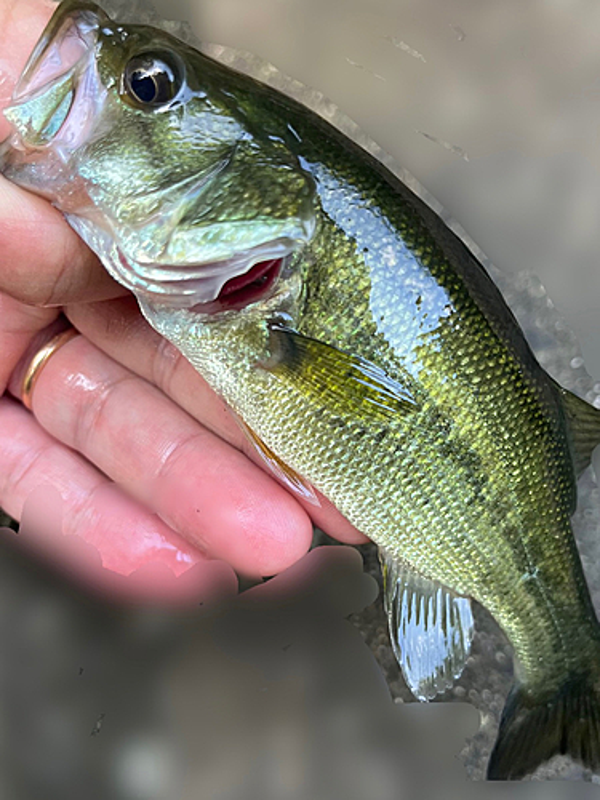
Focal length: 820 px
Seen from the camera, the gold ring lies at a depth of 7.2in.
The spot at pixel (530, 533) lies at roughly 6.0in from the camera.
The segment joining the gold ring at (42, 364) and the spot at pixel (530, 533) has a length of 4.3in.
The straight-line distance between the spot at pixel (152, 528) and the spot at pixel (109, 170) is 2.9in.
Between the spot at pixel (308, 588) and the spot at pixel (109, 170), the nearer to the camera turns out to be the spot at pixel (109, 170).
